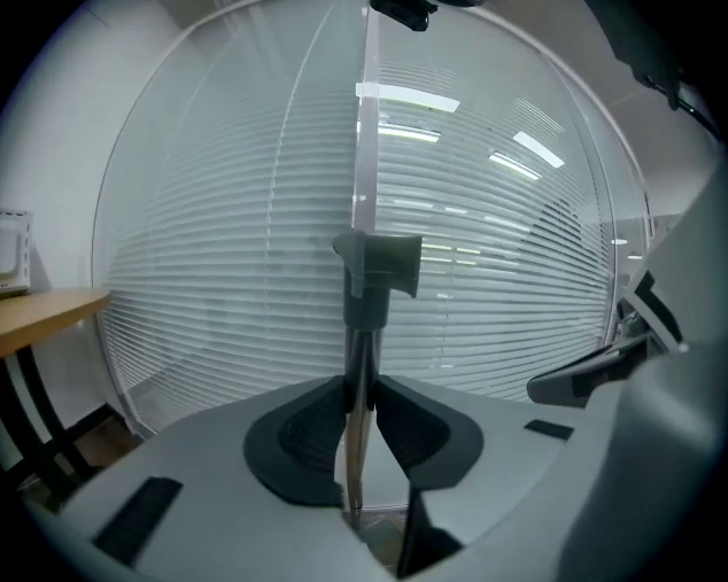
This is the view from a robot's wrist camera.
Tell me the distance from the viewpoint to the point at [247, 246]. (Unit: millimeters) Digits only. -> 275
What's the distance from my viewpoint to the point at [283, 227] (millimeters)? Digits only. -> 273
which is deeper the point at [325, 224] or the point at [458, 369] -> point at [458, 369]
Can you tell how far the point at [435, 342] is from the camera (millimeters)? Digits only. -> 315
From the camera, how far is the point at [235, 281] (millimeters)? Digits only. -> 285
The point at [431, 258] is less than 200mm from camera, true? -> no
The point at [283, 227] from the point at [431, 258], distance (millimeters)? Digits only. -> 264
